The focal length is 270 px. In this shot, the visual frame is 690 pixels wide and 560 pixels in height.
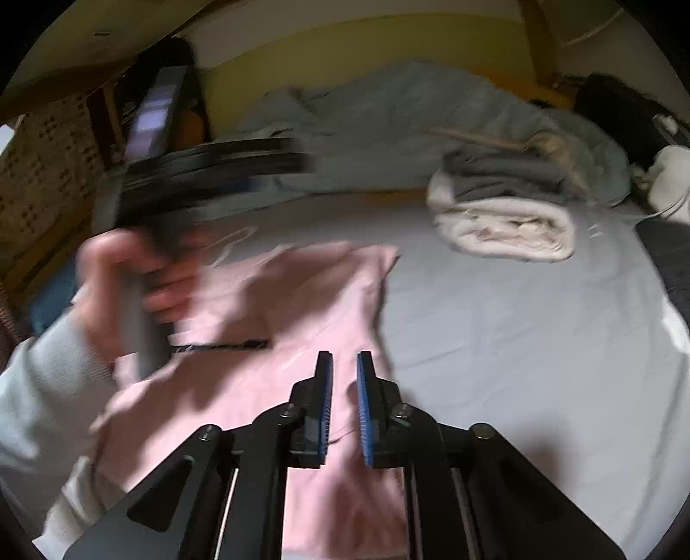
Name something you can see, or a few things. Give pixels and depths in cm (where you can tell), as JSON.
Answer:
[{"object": "sleeve", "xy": [39, 387]}, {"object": "small pink garment", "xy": [302, 301], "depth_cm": 25.8}, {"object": "dark blurred bar", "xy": [207, 164], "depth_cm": 12.0}, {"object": "pale grey-lilac sheet", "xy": [495, 327], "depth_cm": 18.3}]

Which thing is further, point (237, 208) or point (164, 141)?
point (237, 208)

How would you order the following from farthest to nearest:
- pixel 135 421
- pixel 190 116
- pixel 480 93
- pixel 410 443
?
pixel 190 116, pixel 480 93, pixel 135 421, pixel 410 443

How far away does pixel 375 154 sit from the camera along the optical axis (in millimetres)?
438

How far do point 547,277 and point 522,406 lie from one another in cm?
14.0

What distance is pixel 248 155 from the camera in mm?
136

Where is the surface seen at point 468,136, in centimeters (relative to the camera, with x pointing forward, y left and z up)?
(41.4, -24.5, 30.2)

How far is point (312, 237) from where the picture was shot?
37.7 centimetres

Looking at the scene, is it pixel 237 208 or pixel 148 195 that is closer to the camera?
pixel 148 195

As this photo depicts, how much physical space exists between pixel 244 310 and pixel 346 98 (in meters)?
0.750

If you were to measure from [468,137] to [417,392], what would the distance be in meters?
0.484

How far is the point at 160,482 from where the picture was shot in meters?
0.041

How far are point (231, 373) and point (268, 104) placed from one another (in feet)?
2.991

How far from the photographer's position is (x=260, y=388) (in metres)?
0.190

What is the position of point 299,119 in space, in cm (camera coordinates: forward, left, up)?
(70.1, 13.8, 53.6)

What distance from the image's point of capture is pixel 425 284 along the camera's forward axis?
24.2 centimetres

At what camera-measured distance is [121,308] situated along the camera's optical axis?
11.8 centimetres

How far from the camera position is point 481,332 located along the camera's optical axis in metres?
0.184
